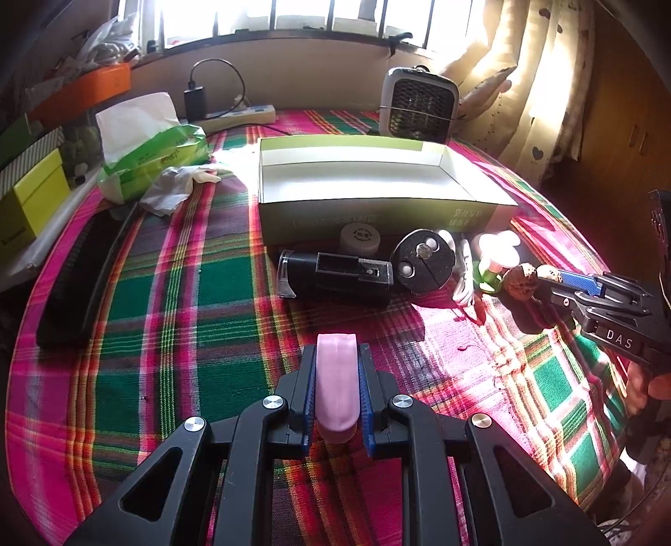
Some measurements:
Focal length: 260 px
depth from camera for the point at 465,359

Roughly 13.5 centimetres.

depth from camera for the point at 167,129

Roughly 23.1 centimetres.

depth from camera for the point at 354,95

Roughly 54.2 centimetres.

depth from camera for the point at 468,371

Roughly 13.0 centimetres.

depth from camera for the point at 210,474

Roughly 5.2 centimetres.

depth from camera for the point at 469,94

Roughly 44.5 centimetres.

